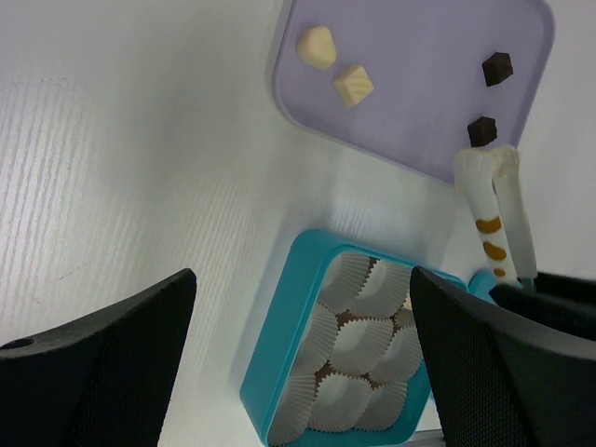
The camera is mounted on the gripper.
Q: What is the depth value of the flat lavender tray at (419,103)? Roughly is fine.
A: Around 14 inches.
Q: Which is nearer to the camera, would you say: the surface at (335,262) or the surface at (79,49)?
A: The surface at (79,49).
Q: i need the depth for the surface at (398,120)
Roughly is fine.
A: Somewhere near 14 inches.
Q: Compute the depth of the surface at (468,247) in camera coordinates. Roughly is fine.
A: I'd say 17 inches.
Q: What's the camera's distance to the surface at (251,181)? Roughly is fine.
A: About 12 inches.
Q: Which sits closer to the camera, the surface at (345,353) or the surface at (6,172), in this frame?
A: The surface at (6,172).
